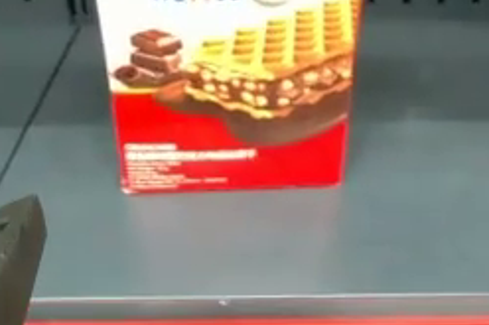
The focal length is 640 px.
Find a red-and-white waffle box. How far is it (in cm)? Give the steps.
Location: (225, 30)
Endpoints: (103, 39), (357, 39)
Size in the image = 357 - 103 = 254 px
Real size ≈ 9.3 cm
Distance from the camera = focal length * real size / size in the image = 640 * 9.3 / 254 = 23.4 cm
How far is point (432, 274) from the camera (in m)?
0.230
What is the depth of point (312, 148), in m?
0.266
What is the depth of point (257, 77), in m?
0.244
